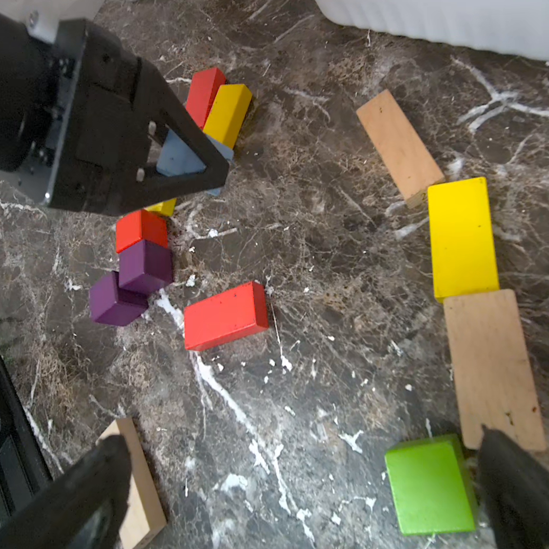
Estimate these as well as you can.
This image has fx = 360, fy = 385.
To line the hand up with the white tub at (483,11), how far left or right, and how far up or down (cm)? Just the number. Use signs: + is left and up. [-9.5, 10.9]
What advance is still needed to bring the fingertips level with the white tub at (483,11) (cm)? Just the number. 16.1
Is the green block at (429,483) right of the gripper or left of it? right
What's the along-axis gap between the gripper tips and the green block at (429,483) (cm)? Just the number. 3.0
What is the up/down distance the TCP must travel in the tool frame to align with the green block at (429,483) (cm)? Just the number. Positive means up. -5.9
